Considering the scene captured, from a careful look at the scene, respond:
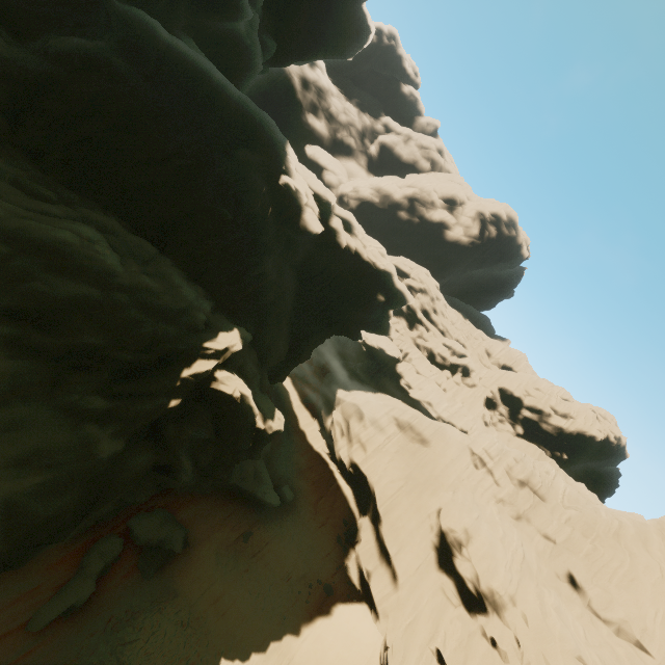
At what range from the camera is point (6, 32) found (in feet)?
48.9

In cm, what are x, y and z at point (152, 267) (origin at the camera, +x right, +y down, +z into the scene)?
(-867, -312, 1599)

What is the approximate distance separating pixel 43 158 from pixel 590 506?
46.2 meters

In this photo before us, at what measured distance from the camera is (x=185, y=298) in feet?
51.8

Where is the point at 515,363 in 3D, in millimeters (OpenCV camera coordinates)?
(31525, 5269, 57156)

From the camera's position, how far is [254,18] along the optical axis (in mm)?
27922

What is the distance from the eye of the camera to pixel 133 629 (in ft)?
52.0

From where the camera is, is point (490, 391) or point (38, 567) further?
point (490, 391)

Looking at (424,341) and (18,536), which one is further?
(424,341)

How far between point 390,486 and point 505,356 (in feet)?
126

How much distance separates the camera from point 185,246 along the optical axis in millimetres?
18219

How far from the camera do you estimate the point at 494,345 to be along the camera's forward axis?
60.6m

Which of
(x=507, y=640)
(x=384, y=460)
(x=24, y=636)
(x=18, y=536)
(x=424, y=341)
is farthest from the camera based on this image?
(x=424, y=341)

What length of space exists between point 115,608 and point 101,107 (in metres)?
23.2

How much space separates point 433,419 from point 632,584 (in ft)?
64.7

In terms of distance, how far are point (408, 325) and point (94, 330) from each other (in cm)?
4503

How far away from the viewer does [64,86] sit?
1427cm

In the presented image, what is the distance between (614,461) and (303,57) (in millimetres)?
71655

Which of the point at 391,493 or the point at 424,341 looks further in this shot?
the point at 424,341

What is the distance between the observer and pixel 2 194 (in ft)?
40.8

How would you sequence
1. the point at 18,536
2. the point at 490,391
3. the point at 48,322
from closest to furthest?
the point at 18,536 < the point at 48,322 < the point at 490,391

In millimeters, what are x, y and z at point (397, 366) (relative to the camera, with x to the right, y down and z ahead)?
(8624, 4485, 44156)

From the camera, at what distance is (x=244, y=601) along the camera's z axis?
2027 cm
